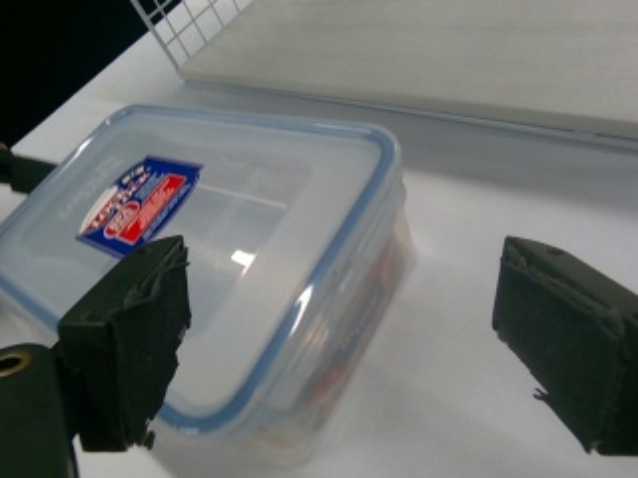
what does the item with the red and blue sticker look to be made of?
clear plastic
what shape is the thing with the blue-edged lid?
It's a rectangular box with rounded corners.
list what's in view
A clear lidded container with a blue and red label, black gripper fingers, a white surface, a pale flat board or panel, and part of a white wire grid.
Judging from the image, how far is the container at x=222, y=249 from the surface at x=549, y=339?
10.6 cm
